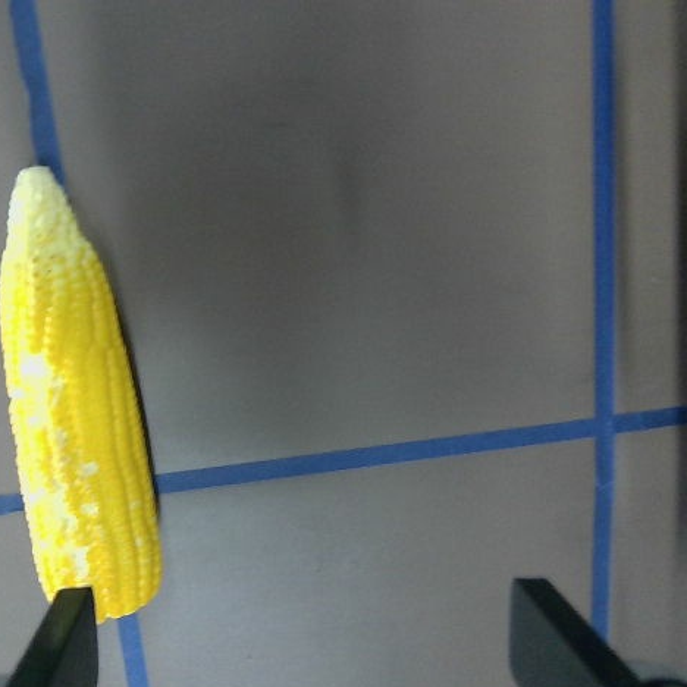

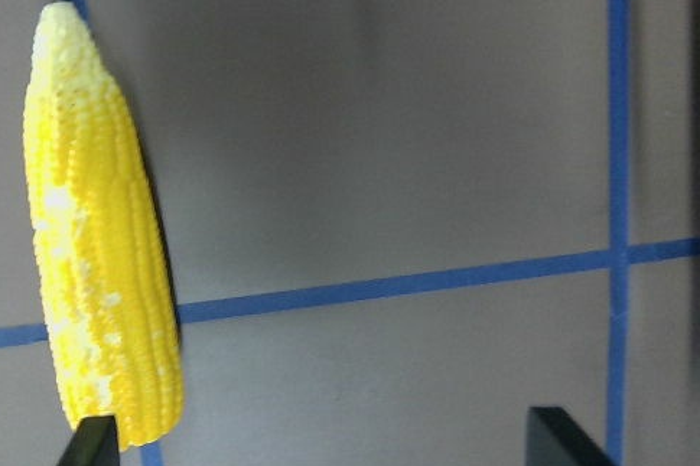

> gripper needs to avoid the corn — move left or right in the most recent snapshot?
right
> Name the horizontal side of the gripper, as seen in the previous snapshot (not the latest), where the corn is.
left
